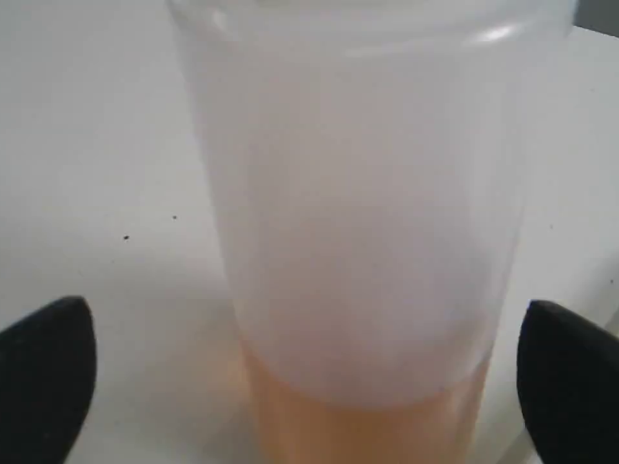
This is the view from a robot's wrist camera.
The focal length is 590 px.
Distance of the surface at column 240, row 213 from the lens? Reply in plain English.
That's 273mm.
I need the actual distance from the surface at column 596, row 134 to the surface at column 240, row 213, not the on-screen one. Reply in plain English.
approx 192mm
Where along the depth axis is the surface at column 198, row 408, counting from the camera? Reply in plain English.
202mm, roughly.
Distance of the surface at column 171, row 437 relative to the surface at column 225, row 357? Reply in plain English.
Best guess: 33mm.
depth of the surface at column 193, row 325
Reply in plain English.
Close to 227mm.
